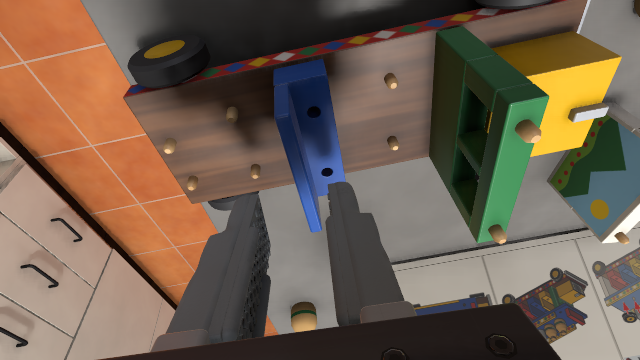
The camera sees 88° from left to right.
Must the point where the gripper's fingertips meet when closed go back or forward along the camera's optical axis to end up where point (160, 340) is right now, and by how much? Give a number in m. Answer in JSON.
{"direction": "back", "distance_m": 0.075}

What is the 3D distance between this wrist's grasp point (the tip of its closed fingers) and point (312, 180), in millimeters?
43

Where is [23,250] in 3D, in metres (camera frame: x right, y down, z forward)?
(-0.919, 0.219, 1.039)

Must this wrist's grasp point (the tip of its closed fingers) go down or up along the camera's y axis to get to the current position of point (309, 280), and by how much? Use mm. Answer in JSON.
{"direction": "down", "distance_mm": 100}

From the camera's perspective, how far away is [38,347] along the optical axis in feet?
3.374

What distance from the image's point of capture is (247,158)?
0.686 feet

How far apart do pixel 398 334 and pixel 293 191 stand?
231 mm

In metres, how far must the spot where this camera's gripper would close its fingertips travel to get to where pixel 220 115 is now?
0.077

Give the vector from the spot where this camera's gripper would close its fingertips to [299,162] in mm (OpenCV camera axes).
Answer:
(0, -24, 4)

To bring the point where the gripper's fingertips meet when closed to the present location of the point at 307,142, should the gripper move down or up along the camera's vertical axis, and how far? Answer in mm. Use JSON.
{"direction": "up", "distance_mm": 37}

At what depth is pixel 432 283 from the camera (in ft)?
1.192

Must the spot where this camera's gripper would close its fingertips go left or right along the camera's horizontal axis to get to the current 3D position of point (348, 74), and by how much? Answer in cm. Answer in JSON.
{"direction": "right", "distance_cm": 2.5}

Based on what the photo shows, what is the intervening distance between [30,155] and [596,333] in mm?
1595

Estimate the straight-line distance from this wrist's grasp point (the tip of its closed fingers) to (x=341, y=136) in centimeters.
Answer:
7.2

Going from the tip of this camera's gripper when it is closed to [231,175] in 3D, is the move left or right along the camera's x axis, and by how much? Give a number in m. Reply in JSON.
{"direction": "left", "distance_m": 0.047}

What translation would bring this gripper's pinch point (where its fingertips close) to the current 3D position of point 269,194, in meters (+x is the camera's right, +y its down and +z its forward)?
(-0.033, -0.004, 0.135)

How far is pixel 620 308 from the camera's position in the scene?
0.341m

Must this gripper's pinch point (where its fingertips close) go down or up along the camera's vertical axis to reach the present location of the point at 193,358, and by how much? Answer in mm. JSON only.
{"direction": "down", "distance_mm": 17}

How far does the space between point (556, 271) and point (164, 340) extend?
405mm

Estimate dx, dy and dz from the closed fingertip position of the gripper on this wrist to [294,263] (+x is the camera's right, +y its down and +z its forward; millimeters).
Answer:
(-17, 74, 208)
